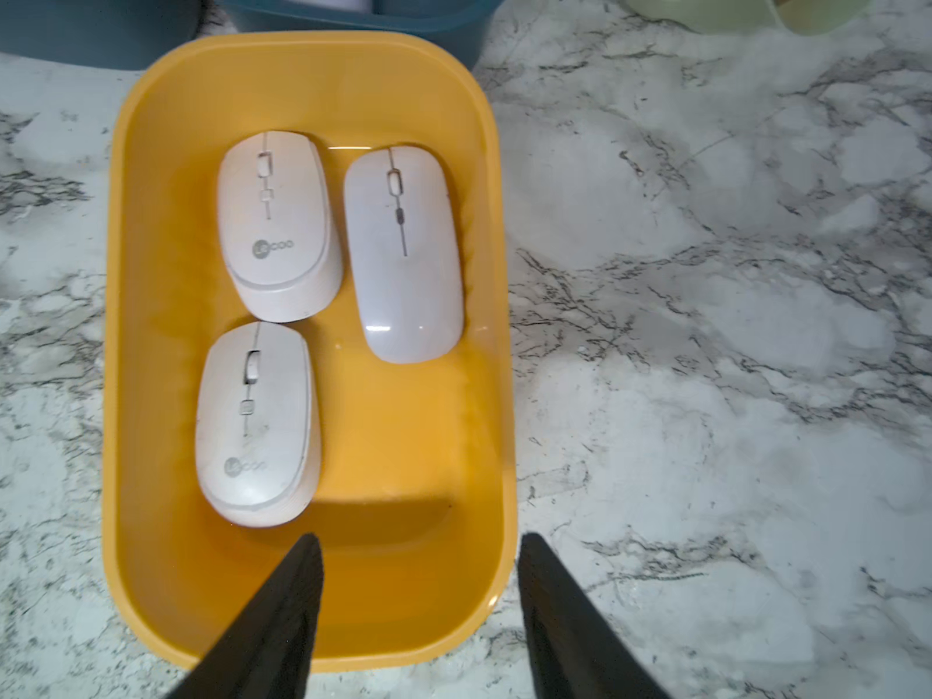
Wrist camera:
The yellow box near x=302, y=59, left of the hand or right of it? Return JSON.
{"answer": "left"}
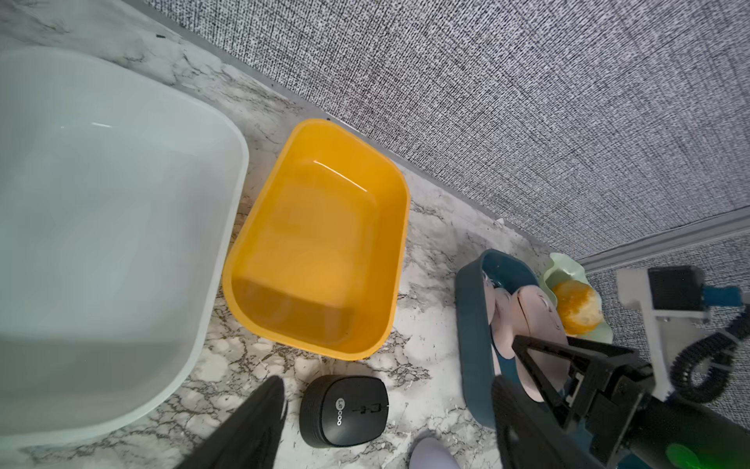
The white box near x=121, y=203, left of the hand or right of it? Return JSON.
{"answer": "left"}
